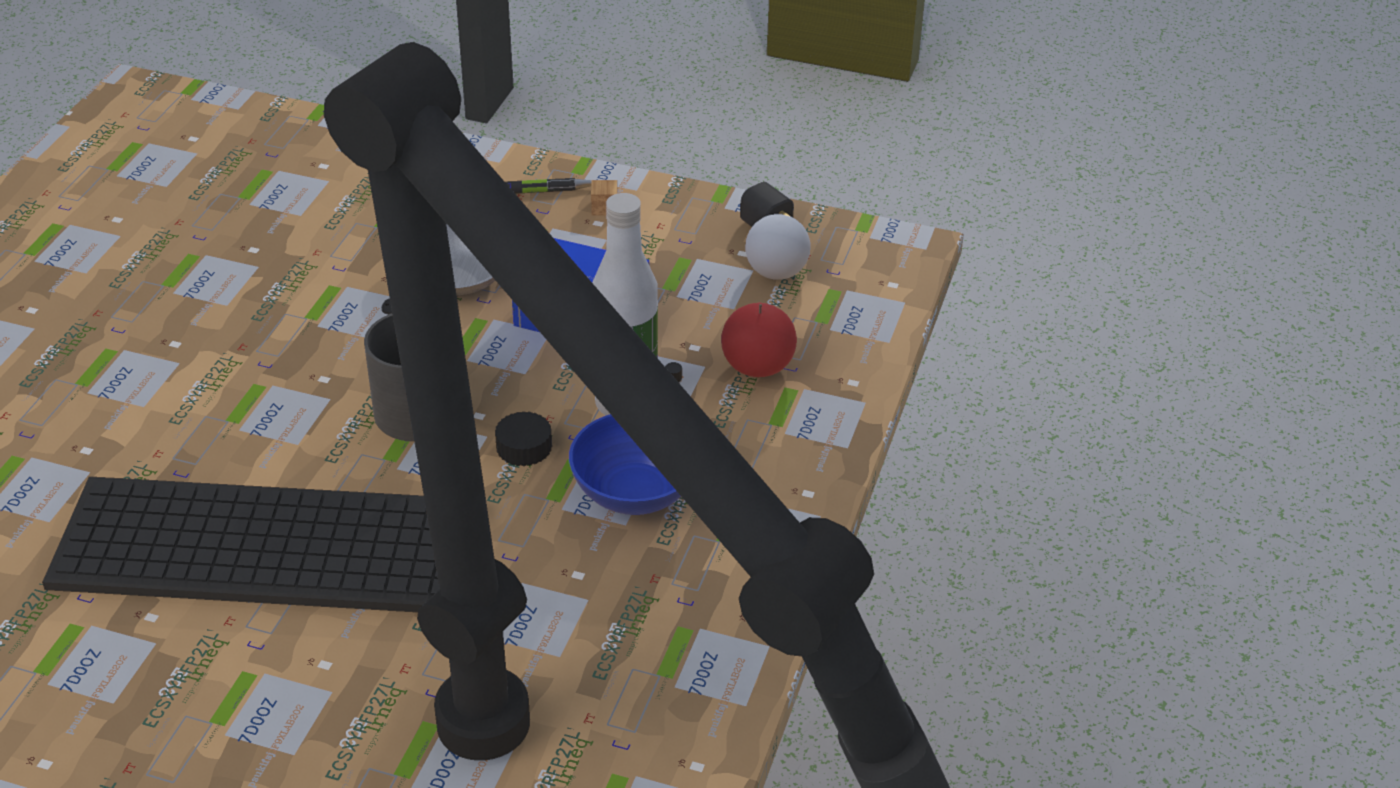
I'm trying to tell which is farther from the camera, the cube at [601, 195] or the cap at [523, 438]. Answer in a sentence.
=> That would be the cube.
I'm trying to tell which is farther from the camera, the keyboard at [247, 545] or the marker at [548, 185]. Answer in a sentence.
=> That would be the marker.
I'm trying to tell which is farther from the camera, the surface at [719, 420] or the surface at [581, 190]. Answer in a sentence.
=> That would be the surface at [581, 190].
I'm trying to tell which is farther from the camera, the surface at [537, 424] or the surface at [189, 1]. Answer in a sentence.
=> That would be the surface at [189, 1].
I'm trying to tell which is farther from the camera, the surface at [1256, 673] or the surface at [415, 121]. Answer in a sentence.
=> That would be the surface at [1256, 673].
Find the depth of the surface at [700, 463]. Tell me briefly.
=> Roughly 3.7 ft.
